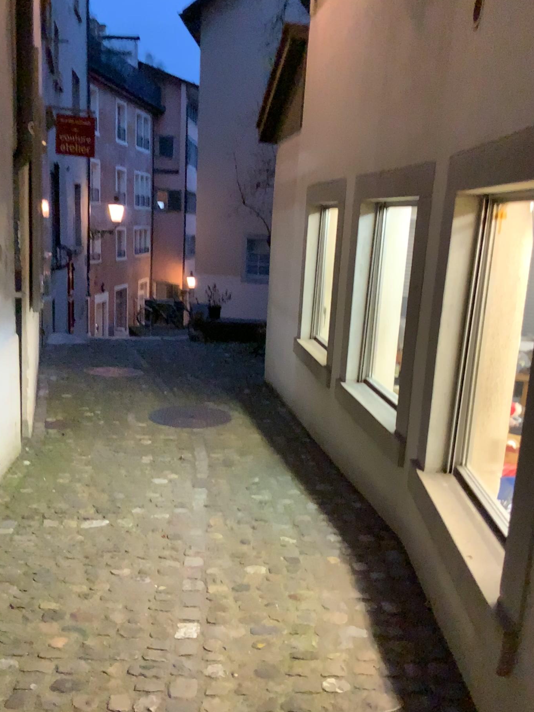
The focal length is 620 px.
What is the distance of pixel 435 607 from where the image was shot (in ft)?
7.69

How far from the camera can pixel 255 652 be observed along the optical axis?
2103 mm

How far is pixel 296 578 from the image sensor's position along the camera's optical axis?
2588 millimetres

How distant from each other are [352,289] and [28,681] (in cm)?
289

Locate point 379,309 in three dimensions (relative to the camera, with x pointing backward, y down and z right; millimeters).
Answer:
(-3748, -280, 684)

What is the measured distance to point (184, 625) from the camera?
2245mm

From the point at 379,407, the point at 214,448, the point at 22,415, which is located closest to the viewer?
the point at 379,407

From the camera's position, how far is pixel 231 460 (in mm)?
4107

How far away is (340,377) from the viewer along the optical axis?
417 centimetres

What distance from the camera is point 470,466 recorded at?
2.43 meters

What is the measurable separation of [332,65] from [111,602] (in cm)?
383

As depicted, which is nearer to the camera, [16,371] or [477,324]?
[477,324]

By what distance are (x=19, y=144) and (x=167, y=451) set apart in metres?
2.16

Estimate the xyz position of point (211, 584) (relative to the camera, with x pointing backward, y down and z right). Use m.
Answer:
(-2.53, 0.92, -0.22)

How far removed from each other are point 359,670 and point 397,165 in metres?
2.30

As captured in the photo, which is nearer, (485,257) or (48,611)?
(48,611)

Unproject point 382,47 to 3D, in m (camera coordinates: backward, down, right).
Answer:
(-3.35, -1.69, 0.63)

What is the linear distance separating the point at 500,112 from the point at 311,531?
204 centimetres

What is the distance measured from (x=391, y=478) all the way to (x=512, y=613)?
4.92 feet

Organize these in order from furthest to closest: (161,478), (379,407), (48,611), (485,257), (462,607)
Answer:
1. (161,478)
2. (379,407)
3. (485,257)
4. (48,611)
5. (462,607)

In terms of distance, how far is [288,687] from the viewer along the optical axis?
1932 millimetres

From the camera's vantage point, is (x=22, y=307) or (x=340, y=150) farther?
(x=340, y=150)

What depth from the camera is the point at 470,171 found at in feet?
7.18
